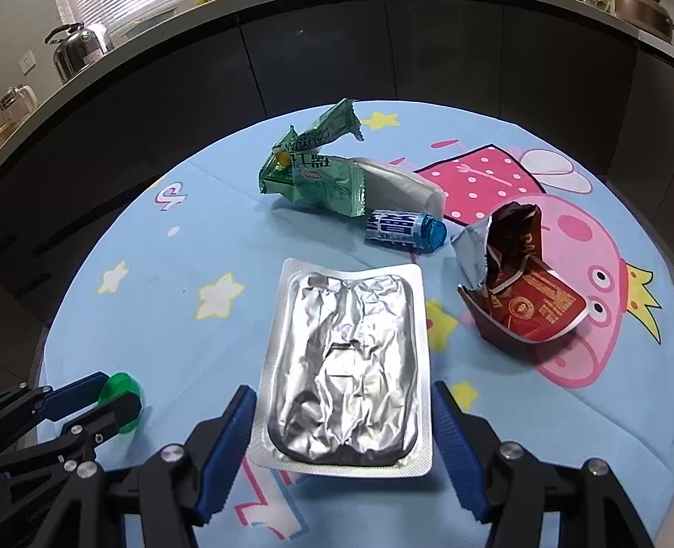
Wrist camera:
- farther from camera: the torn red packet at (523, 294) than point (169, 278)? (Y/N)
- N
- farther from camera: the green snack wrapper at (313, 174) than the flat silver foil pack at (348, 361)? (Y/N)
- Y
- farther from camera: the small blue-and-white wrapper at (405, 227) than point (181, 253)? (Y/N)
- N
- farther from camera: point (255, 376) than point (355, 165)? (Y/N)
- N
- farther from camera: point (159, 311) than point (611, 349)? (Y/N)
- Y
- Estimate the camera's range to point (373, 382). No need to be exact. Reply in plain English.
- 111 mm or so.
